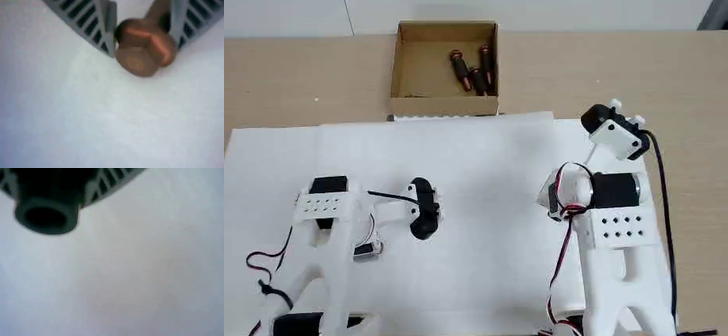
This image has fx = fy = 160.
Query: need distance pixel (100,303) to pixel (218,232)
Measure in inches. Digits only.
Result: 7.5
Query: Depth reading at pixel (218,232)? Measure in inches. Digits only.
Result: 7.5
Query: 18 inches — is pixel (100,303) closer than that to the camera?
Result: Yes.
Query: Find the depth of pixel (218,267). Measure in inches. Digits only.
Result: 7.8
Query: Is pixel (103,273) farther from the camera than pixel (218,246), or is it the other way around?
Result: pixel (103,273)
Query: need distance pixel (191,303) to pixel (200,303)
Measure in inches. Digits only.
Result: 0.5
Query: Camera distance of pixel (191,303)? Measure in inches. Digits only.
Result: 8.5
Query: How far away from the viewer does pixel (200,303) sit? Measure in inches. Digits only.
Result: 8.4
